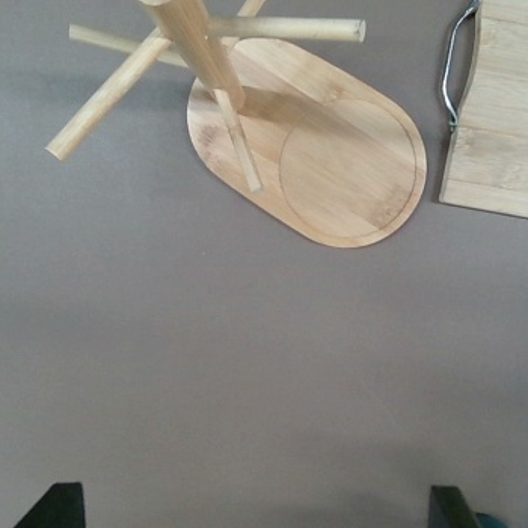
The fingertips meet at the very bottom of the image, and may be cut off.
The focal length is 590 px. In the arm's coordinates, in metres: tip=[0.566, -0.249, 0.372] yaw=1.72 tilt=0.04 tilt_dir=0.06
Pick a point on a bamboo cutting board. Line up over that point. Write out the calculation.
Bamboo cutting board: pixel (518, 162)
Where the gripper would land: (283, 313)
Gap right in the picture: about 0.205 m
Gap up in the picture: about 0.131 m
Picture right, in the arm's axes = (cos(yaw), sin(yaw)) = (cos(1.72), sin(1.72)) = (-0.149, 0.989)
Picture up, in the arm's axes = (-sin(yaw), cos(yaw)) = (-0.989, -0.149)
Move = gap right * picture right + gap up * picture up = 0.205 * (-0.149, 0.989) + 0.131 * (-0.989, -0.149) = (-0.160, 0.183) m
New position = tip + move = (0.566, -0.249) + (-0.160, 0.183) = (0.406, -0.066) m
Length of the move = sqrt((-0.160)^2 + 0.183^2) = 0.243 m
Lined up before the move (within 0.02 m)? 0.243 >= 0.02, so no
